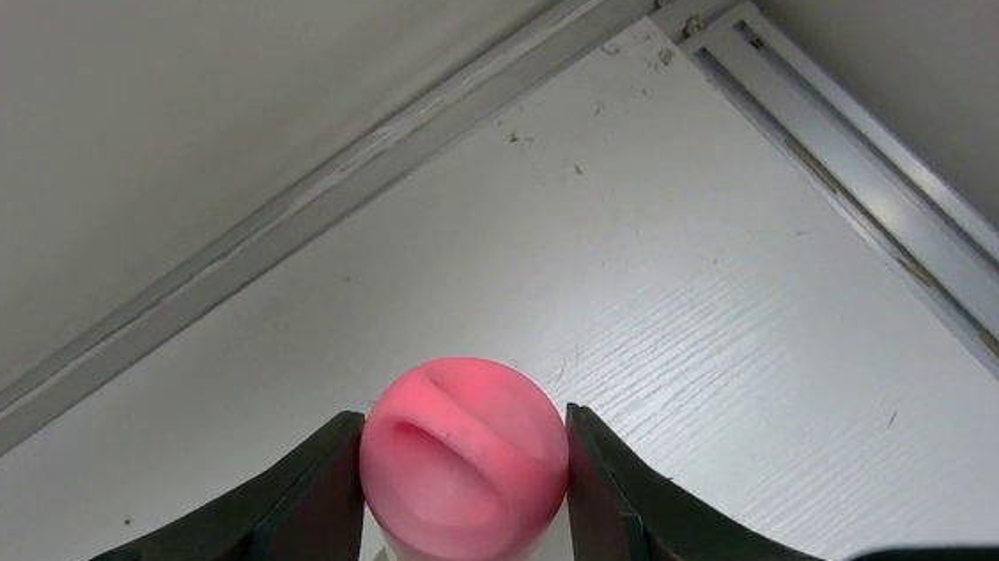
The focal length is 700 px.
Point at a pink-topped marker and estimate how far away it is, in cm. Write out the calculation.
Position in the image: (463, 462)
Opposite edges: (389, 387), (539, 537)
Apparent span = √((539 − 389)² + (537 − 387)²) = 212 px
Physical span ≈ 4.0 cm
Depth = focal length × physical span / apparent span = 700 × 4.0 / 212 = 13.2 cm
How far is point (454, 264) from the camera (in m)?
0.405
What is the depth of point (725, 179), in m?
0.388
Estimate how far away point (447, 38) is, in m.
0.425
